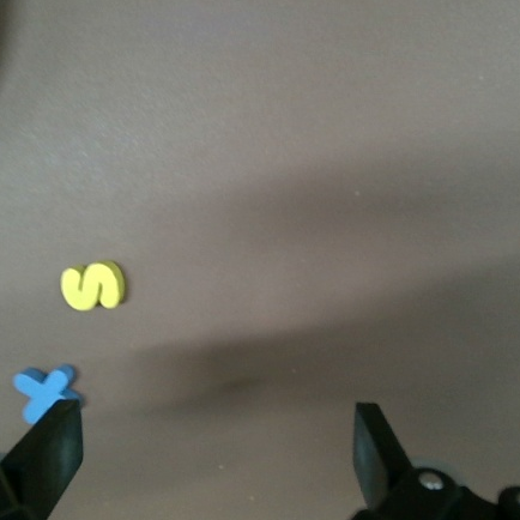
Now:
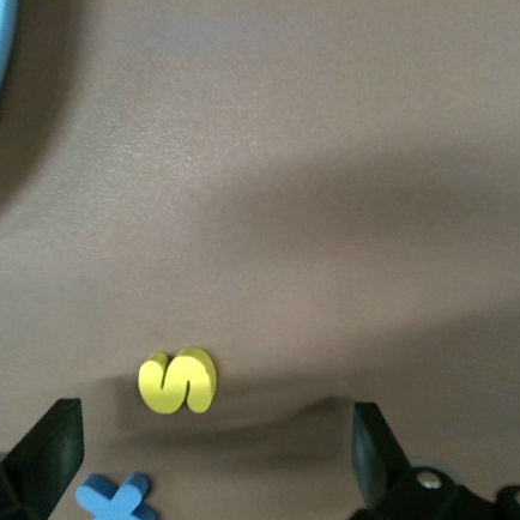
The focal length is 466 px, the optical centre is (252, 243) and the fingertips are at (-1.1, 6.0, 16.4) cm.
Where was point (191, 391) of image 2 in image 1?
[103, 291]
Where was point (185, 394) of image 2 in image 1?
[98, 294]
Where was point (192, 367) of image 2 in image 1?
[103, 272]
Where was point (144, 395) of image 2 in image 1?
[65, 295]
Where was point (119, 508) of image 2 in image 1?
[49, 390]
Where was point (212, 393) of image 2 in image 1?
[121, 293]
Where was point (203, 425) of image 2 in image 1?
[115, 321]
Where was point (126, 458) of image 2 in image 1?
[52, 348]
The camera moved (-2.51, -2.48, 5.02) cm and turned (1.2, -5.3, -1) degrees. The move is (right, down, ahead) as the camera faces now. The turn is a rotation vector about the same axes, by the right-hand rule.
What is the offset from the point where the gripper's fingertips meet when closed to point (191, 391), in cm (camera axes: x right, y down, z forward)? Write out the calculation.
Match in image 1: (103, 291)
Lens distortion: small
With the camera's turn undone = (103, 291) rotated by (-1.2, 5.3, 1) degrees = (148, 297)
Shift in y = 297 - 391 = -94 px
Pixels from centre = 297 - 243 = 54 px
Depth = (focal length * move down - pixels from centre * move ahead) / shift = (466 * (-2.48) - 54 * 5.02) / (-94) = (-1155.68 - 271.08) / (-94) = -1426.76 / (-94) = 15.2 cm
Right of the camera = (x - centre x) * depth / focal length = (191 - 252) * 15.2 / 466 = -2.0 cm
Down from the camera = (y - centre y) * depth / focal length = (391 - 243) * 15.2 / 466 = 4.8 cm
Offset = (right, down, depth) - fingertips = (-2.0, 4.8, 15.2) - (-1.1, 6.0, 16.4) = (-0.9, -1.2, -1.2) cm
Between the fingers? maybe
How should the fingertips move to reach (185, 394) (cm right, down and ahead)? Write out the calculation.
Match in image 1: (98, 294)
Lens distortion: small
With the camera's turn undone = (98, 294) rotated by (-1.2, 5.3, 1) degrees = (143, 300)
Shift in y = 300 - 394 = -94 px
Pixels from centre = 300 - 243 = 57 px
Depth = (focal length * move down - pixels from centre * move ahead) / shift = (466 * (-2.48) - 57 * 5.02) / (-94) = (-1155.68 - 286.14) / (-94) = -1441.82 / (-94) = 15.3 cm
Right of the camera = (x - centre x) * depth / focal length = (185 - 252) * 15.3 / 466 = -2.2 cm
Down from the camera = (y - centre y) * depth / focal length = (394 - 243) * 15.3 / 466 = 5.0 cm
Offset = (right, down, depth) - fingertips = (-2.2, 5.0, 15.3) - (-1.1, 6.0, 16.4) = (-1.1, -1.0, -1.1) cm
Between the fingers? maybe
